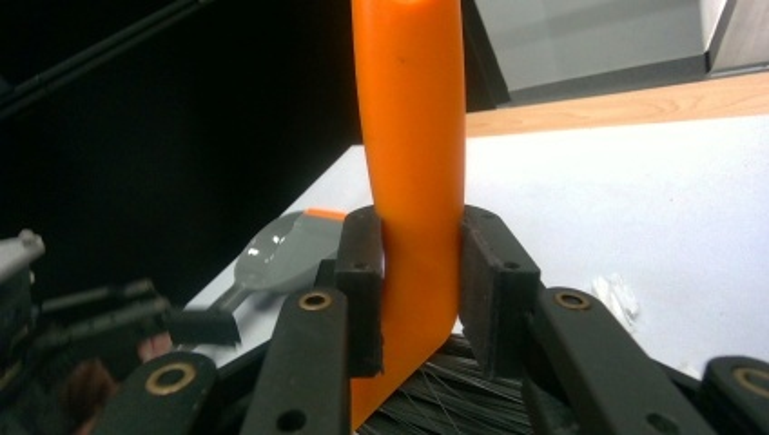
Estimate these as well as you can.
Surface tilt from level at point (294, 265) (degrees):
1°
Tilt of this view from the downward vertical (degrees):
60°
